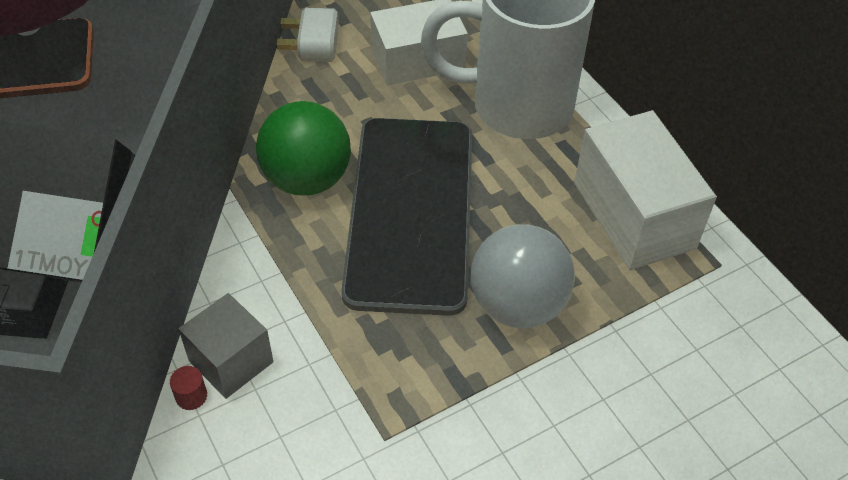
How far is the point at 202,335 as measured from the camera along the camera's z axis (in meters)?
0.52

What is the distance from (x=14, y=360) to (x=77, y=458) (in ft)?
0.27

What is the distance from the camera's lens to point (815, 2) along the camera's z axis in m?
0.90

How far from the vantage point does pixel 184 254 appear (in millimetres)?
544

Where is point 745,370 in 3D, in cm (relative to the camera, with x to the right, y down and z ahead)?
(17.6, 7.2, 54.7)

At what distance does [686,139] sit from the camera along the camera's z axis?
45.63 inches

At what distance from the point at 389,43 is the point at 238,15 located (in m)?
0.11

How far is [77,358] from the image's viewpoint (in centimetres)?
41.5

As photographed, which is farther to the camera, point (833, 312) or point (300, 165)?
point (833, 312)

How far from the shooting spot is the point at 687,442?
52.0 centimetres

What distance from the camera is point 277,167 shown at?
1.903 feet

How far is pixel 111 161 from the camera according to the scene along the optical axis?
505mm

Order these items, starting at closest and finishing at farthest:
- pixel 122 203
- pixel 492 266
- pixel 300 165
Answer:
pixel 122 203 < pixel 492 266 < pixel 300 165

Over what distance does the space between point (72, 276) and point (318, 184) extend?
153mm

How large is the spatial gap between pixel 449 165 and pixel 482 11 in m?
0.10

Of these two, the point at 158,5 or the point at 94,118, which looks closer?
the point at 94,118

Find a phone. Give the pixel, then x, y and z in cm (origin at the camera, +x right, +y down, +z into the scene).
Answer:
(410, 218), at (-0.8, -1.3, 59.6)

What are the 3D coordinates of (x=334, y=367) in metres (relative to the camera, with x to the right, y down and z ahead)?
(-0.049, 0.069, 0.544)

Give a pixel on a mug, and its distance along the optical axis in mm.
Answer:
[519, 61], 599 mm
